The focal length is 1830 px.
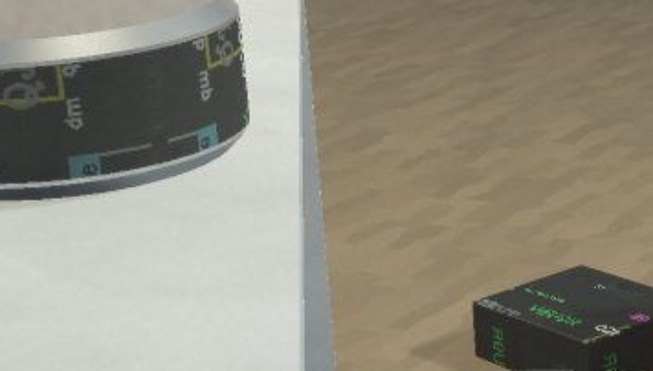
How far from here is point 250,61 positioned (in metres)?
0.518

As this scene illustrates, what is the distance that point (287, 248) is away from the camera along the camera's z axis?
13.84 inches

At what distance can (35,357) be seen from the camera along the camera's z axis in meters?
0.307

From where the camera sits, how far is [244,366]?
0.967ft

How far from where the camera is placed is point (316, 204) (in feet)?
2.430

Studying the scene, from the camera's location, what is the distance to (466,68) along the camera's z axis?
1.492 m
